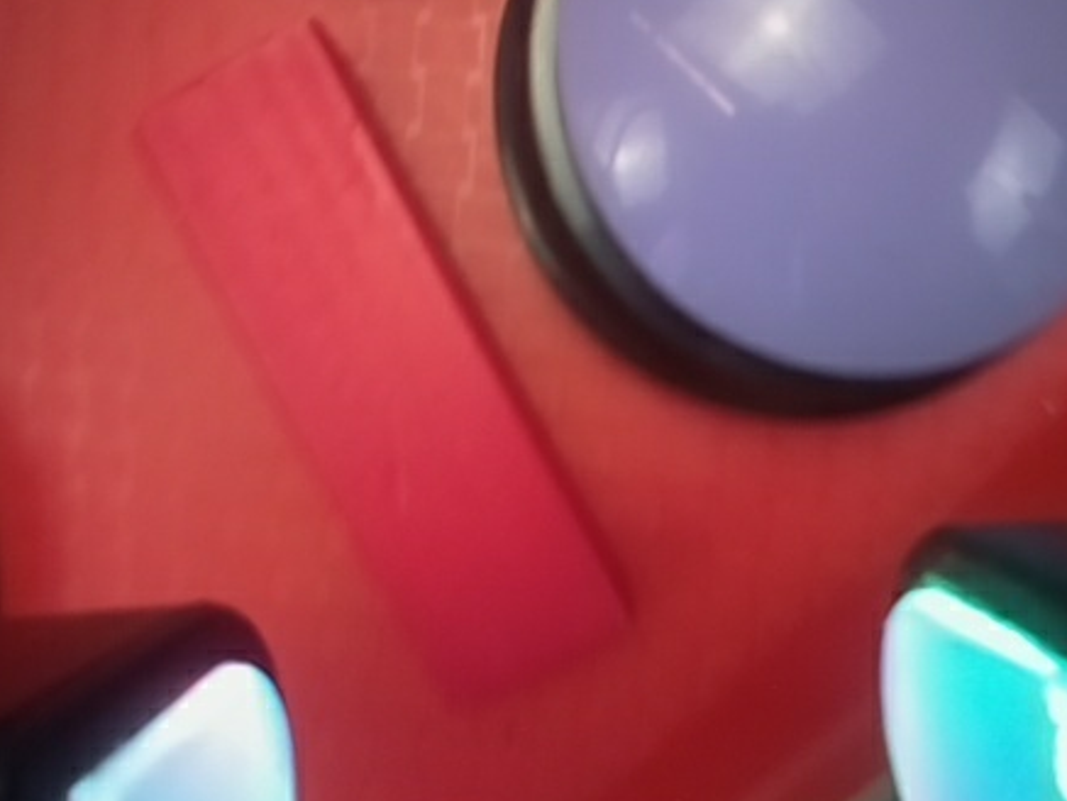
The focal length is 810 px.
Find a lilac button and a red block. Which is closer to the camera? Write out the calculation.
Lilac button: pixel (865, 64), depth ≈ 8.3 cm
Red block: pixel (379, 360), depth ≈ 10.7 cm
Compare the depths: 8.3 < 10.7
Answer: lilac button
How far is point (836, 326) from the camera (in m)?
0.088
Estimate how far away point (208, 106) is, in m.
0.104
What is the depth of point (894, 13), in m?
0.083
